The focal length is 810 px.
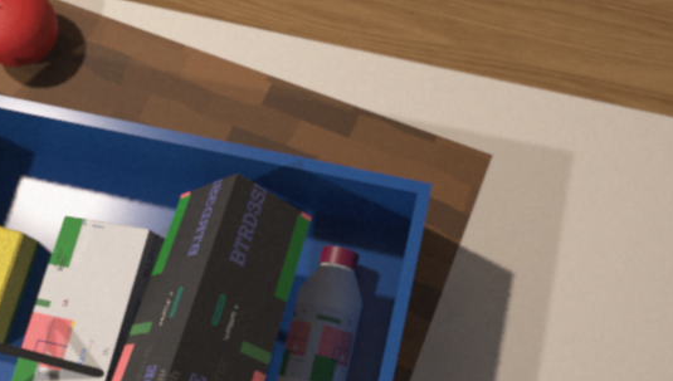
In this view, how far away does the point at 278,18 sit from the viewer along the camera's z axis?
4.666 feet

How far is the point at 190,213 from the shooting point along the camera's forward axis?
1.820 feet

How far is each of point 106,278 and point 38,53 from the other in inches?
9.75

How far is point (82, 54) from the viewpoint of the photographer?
2.407 ft

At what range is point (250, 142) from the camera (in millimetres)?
705

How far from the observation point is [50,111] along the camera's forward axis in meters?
0.589

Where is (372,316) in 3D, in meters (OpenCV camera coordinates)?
(0.030, 0.102, 0.656)

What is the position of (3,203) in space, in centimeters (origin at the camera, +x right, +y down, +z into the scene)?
(-28.2, 1.1, 69.5)

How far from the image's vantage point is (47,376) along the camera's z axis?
545mm

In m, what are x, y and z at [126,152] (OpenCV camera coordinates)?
(-0.163, -0.029, 0.635)

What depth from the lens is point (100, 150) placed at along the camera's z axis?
646 mm

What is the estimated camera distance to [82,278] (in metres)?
0.562

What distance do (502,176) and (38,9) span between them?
0.414 metres

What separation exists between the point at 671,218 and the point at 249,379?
0.385m

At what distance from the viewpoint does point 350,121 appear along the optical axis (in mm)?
706

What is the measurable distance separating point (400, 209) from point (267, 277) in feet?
0.438
